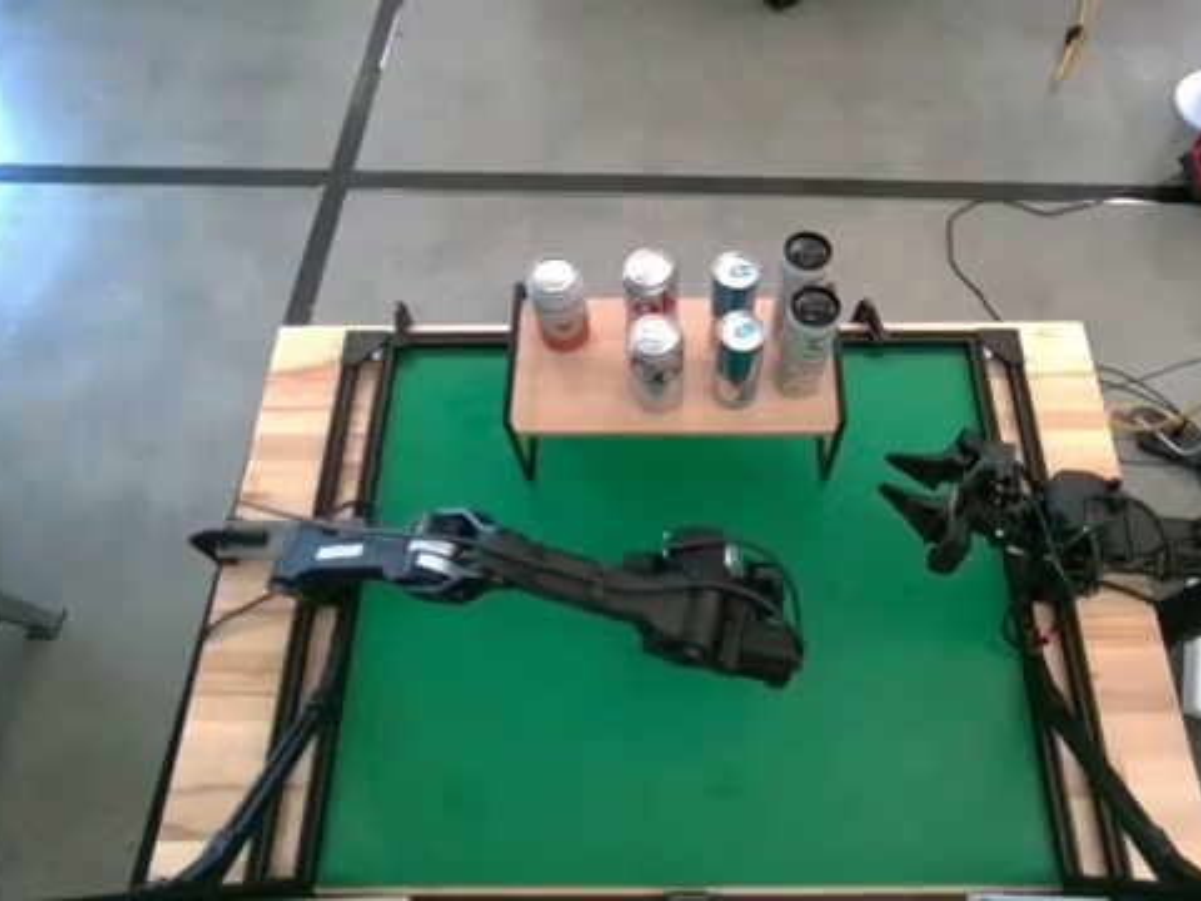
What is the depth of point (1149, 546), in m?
0.83
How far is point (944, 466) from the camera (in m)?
0.90
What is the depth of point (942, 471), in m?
0.91
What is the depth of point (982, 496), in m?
0.85
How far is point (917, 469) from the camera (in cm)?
91.0
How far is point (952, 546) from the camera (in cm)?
80.4
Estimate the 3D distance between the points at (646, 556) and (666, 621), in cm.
18.7
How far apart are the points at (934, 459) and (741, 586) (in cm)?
26.1
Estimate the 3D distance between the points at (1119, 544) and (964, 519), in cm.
17.2
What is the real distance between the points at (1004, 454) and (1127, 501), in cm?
12.0
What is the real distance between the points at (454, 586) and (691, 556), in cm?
24.9
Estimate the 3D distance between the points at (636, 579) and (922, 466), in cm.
38.2
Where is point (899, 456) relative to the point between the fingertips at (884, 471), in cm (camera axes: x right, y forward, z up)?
2.0, 1.0, 1.7
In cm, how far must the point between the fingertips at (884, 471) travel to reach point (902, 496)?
4.2
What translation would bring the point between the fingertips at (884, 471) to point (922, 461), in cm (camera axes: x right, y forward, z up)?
4.4, 0.7, 1.1
